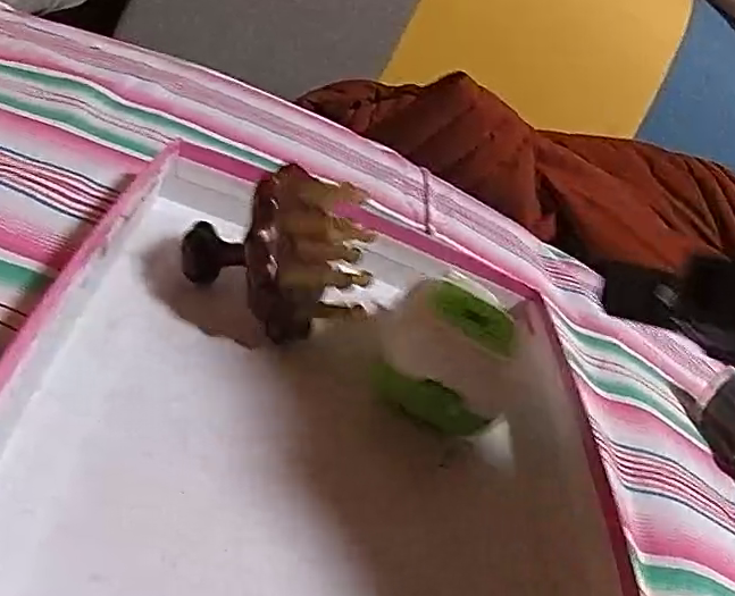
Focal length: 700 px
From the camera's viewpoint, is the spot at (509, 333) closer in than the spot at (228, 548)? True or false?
False.
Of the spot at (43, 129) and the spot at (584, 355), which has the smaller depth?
spot at (43, 129)
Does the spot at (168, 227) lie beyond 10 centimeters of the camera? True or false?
True.
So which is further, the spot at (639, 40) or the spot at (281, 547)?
spot at (639, 40)
